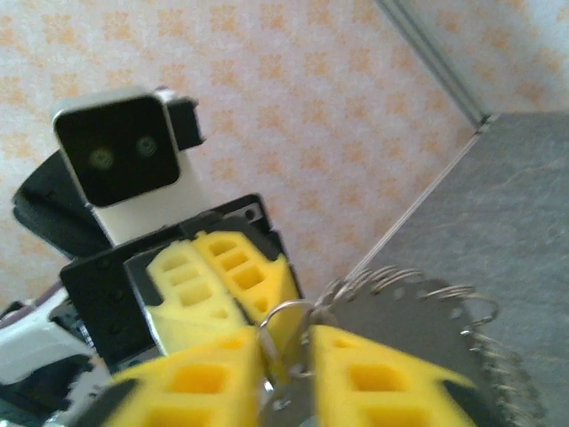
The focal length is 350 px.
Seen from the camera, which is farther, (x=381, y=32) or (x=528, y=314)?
(x=381, y=32)

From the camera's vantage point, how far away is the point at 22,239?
0.670m

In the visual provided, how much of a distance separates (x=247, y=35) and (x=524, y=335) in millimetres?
652

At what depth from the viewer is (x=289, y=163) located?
2.434 ft

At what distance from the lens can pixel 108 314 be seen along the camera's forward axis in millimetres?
148

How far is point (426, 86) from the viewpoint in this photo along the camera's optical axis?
75.9 cm

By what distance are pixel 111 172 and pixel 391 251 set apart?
0.629 m

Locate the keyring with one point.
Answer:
(389, 278)

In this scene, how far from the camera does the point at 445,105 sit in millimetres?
780

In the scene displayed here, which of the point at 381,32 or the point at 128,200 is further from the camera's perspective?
the point at 381,32

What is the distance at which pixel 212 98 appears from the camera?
26.65 inches

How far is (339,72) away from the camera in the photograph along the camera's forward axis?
71.4 centimetres

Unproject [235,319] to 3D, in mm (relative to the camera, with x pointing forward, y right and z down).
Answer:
(103, -16, 32)

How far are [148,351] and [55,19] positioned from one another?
67.3 cm

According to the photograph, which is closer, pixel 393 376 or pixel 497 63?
pixel 393 376

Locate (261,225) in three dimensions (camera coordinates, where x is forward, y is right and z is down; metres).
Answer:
(0.190, -0.014, 0.008)

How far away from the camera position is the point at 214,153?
70.5cm
